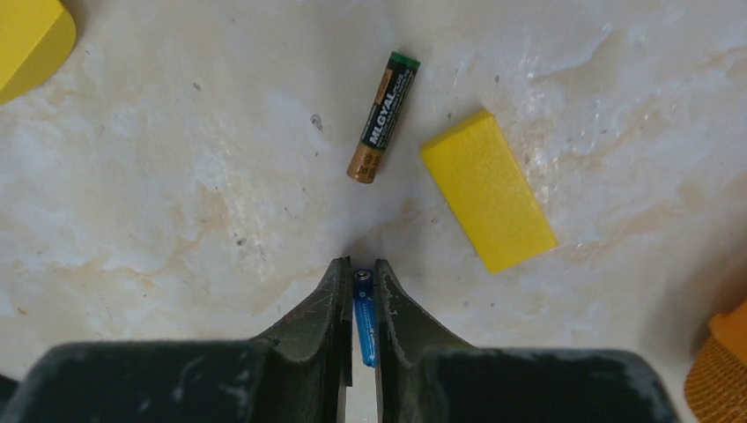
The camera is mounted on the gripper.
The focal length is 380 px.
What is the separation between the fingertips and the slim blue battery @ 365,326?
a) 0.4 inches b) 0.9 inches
b
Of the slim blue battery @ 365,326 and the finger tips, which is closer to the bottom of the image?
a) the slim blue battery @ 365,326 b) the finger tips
a
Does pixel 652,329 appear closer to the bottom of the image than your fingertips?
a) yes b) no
a
